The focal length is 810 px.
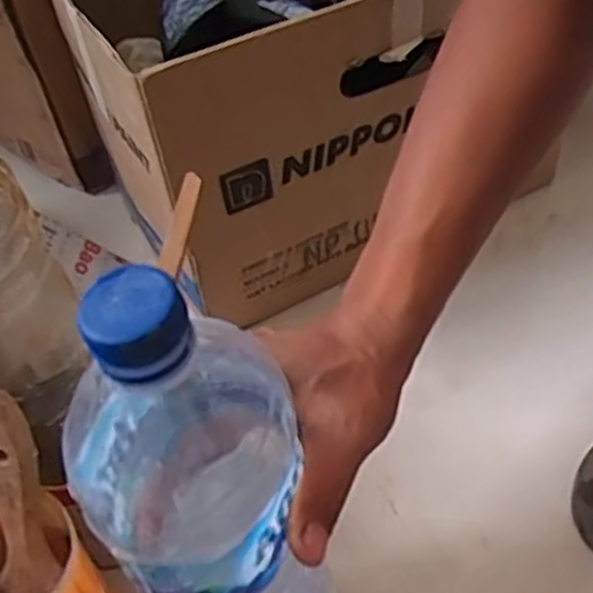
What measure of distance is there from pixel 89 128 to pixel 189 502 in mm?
446

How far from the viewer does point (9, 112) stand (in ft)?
2.507

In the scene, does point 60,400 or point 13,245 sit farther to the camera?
point 60,400

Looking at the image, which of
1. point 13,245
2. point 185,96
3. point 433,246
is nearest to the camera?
point 13,245

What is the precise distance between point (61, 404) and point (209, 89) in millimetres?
203

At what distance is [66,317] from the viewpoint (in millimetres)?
405

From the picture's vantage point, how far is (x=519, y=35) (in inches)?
15.40

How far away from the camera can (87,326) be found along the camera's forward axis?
242 millimetres

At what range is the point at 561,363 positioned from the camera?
607mm

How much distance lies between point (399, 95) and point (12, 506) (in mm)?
357

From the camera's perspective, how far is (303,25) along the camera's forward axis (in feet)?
1.589

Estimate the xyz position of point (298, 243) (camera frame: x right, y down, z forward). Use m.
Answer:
(0.001, -0.040, 0.610)

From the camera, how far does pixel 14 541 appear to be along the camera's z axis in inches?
16.32

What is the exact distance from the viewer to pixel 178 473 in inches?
15.53

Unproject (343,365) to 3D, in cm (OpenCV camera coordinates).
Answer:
(2.2, 3.1, 36.5)

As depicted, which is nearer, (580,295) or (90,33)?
(90,33)

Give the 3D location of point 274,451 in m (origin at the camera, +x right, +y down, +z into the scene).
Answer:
(-0.011, 0.076, 0.404)

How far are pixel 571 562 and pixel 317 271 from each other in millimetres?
278

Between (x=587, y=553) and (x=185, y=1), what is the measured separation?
1.445 feet

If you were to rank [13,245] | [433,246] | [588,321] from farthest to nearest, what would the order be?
[588,321] → [433,246] → [13,245]

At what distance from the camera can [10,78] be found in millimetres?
717

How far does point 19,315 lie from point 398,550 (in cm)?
28.7

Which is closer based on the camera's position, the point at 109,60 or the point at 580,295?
the point at 109,60
